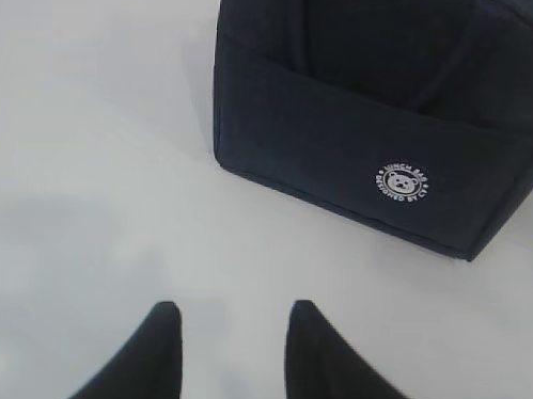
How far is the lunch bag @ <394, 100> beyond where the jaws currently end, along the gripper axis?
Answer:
about 19.6 cm
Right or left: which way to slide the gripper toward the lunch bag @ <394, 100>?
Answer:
right
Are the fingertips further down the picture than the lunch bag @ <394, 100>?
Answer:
yes
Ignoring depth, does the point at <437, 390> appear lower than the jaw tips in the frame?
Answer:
yes
